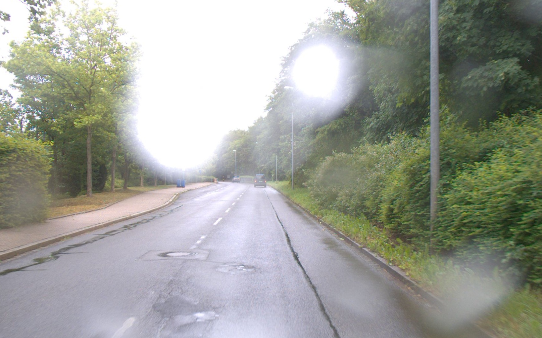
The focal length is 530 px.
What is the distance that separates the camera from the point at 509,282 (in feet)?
21.2

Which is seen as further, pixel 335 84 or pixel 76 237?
pixel 335 84

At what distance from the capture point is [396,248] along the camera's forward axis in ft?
32.3

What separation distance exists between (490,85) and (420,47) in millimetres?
2081

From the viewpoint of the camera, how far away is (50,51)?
3242cm

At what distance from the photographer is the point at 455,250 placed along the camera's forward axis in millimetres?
8394

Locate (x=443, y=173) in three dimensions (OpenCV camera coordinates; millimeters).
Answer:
(2893, 81, 8968)

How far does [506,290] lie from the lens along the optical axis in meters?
5.73

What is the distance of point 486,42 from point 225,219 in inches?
399

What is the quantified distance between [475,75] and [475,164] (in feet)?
10.9

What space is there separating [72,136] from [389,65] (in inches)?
896

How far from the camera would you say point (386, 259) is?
9.55 metres

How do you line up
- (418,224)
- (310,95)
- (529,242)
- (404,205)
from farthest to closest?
(310,95)
(404,205)
(418,224)
(529,242)

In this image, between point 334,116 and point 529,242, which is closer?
point 529,242

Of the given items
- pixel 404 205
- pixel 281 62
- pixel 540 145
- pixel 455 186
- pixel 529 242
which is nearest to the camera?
pixel 529 242

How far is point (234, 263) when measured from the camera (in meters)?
9.49

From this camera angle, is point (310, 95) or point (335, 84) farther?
point (310, 95)

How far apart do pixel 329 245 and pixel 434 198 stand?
364cm

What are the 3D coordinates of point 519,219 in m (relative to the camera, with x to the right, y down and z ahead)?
(2.95, 0.58, 6.34)

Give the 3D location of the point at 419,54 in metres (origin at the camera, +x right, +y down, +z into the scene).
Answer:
(3.27, -2.40, 11.77)

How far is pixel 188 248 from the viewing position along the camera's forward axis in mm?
11082

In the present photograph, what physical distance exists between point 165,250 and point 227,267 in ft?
7.84

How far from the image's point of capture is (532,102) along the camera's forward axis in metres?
10.8
